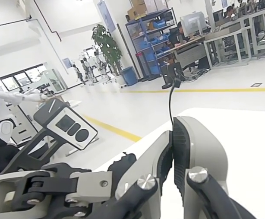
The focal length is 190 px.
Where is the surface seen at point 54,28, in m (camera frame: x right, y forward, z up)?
(-2.352, 7.172, 2.551)

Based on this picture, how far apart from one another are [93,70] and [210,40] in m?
4.26

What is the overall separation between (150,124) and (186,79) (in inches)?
78.15

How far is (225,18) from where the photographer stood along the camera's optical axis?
13.393 feet

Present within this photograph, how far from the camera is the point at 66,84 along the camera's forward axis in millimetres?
7269

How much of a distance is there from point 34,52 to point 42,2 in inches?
61.18

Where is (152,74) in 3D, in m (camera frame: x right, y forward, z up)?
(0.604, 5.376, 0.915)

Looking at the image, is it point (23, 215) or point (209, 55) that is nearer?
point (23, 215)

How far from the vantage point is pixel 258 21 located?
366.1 cm

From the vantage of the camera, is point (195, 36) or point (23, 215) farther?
point (195, 36)

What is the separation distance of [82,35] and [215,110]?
23.764 feet

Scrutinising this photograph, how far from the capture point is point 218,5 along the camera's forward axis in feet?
16.56

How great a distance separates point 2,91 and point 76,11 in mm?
5524

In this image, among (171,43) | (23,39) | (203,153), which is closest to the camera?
(203,153)

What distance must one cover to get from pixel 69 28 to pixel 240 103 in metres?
6.54

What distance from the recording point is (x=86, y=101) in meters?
5.85

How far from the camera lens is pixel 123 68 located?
5.66 meters

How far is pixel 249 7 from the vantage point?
12.251 feet

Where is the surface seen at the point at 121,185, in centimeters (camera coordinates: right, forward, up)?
(-0.4, 8.4, -3.3)

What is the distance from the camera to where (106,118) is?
3862mm

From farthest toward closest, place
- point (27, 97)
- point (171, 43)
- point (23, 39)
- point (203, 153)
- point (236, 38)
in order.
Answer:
point (23, 39) → point (171, 43) → point (236, 38) → point (27, 97) → point (203, 153)

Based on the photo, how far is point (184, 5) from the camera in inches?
231.76

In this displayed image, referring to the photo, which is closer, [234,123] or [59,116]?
[59,116]
